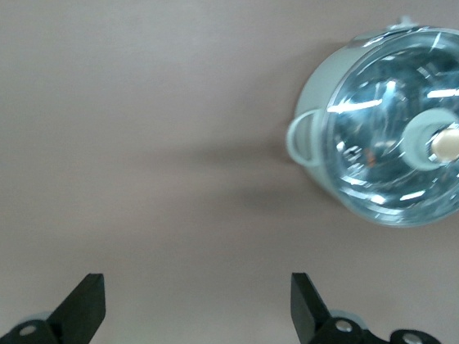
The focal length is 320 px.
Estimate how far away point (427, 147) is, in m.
0.337
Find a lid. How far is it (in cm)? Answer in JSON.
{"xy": [400, 124], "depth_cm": 38.2}
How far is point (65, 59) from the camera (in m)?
0.465
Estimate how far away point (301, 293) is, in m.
0.128
